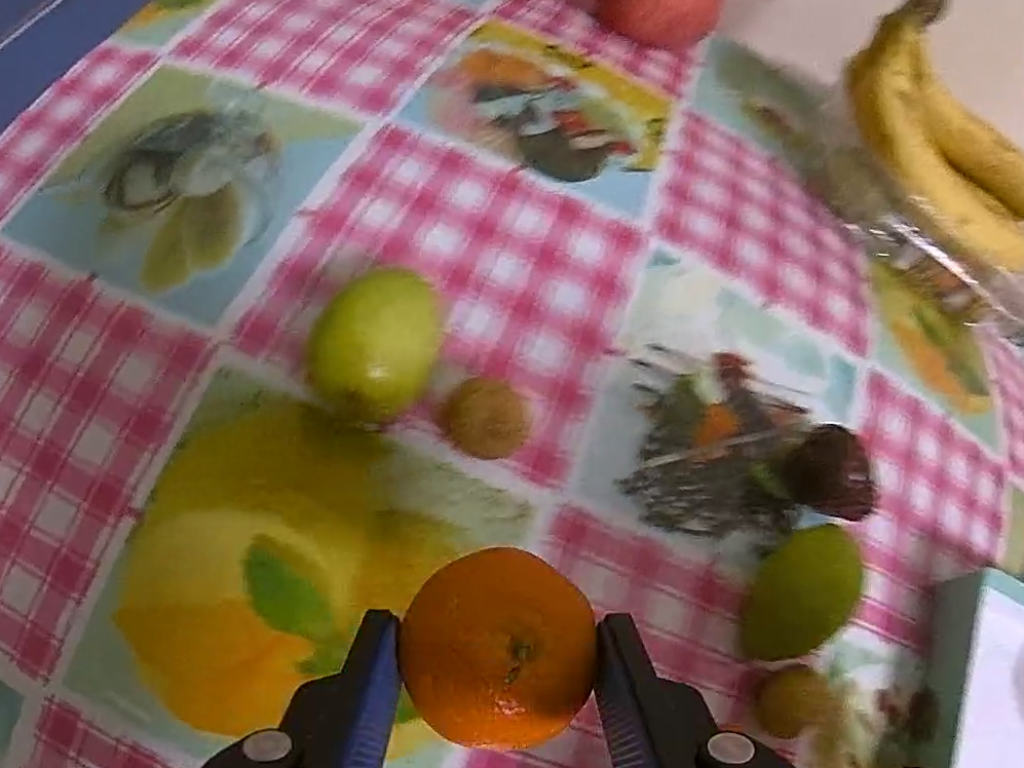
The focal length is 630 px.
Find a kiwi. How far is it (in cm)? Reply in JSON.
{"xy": [485, 415], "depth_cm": 18.3}
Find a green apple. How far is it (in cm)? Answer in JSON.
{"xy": [374, 345], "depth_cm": 16.7}
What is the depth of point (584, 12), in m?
0.32
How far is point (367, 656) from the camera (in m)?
0.10
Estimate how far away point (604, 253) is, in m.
0.24
